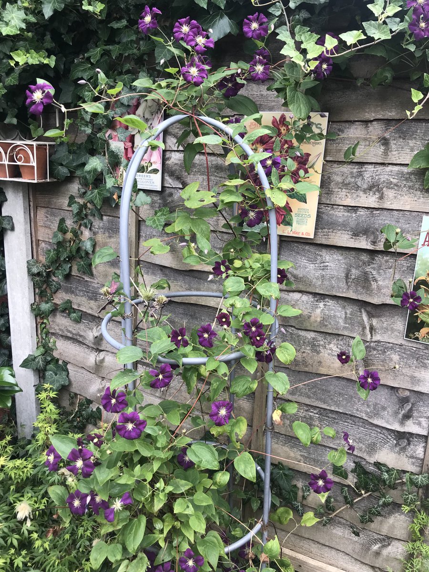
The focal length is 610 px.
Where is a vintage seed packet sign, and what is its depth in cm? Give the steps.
Pixel: (313, 169)
Endpoints: (286, 109), (306, 238)
Apparent size = sqrt((306 - 286)^2 + (238 - 109)^2) = 131 px
Real size ≈ 29.7 cm
Distance = focal length * real size / apparent size = 610 * 29.7 / 131 = 138.3 cm
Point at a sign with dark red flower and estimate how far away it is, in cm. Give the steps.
Pixel: (292, 167)
Endpoints: (288, 112), (300, 237)
Apparent size = sqrt((300 - 288)^2 + (237 - 112)^2) = 126 px
Real size ≈ 28.1 cm
Distance = focal length * real size / apparent size = 610 * 28.1 / 126 = 136.0 cm
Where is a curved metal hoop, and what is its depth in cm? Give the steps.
Pixel: (197, 362)
Endpoints: (159, 125), (262, 540)
Apparent size = sqrt((262 - 159)^2 + (540 - 125)^2) = 428 px
Real size ≈ 82.4 cm
Distance = focal length * real size / apparent size = 610 * 82.4 / 428 = 117.4 cm
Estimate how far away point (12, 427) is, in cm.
200.9
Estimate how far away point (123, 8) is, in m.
1.49
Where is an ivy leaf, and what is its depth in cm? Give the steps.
Pixel: (219, 25)
Endpoints: (200, 20), (238, 30)
Apparent size = sqrt((238 - 200)^2 + (30 - 20)^2) = 39 px
Real size ≈ 8.5 cm
Distance = focal length * real size / apparent size = 610 * 8.5 / 39 = 132.9 cm
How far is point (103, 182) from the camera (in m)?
1.69
